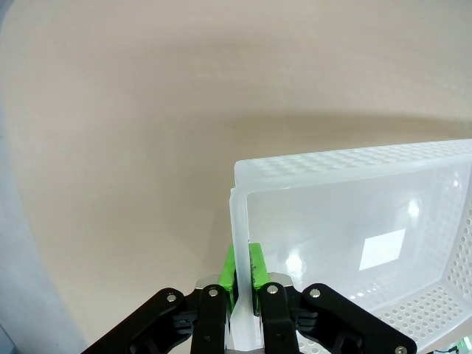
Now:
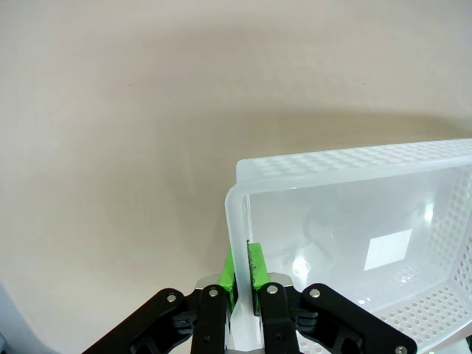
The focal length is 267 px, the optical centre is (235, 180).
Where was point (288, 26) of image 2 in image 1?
[421, 43]
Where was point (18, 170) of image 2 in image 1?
[122, 157]
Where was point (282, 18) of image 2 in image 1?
[417, 35]
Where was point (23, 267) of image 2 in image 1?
[101, 271]
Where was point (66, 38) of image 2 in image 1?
[216, 14]
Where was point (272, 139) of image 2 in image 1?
[409, 134]
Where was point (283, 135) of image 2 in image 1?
[416, 130]
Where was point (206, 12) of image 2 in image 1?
[364, 20]
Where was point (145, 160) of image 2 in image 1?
[302, 147]
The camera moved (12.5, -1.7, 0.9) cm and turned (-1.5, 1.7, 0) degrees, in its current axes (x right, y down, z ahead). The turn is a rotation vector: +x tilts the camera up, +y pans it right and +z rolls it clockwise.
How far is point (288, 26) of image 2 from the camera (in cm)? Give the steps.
Same point in image 1: (421, 43)
Lens distortion: too large to triangulate
Estimated depth ≈ 17.0 cm
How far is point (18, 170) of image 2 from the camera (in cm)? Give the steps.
Same point in image 1: (122, 157)
Lens distortion: too large to triangulate
Estimated depth ≈ 22.5 cm
